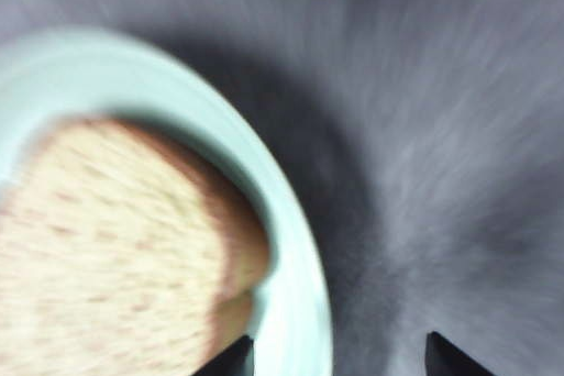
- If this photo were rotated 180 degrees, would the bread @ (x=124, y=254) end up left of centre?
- no
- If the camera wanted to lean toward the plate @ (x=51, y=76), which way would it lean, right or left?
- left
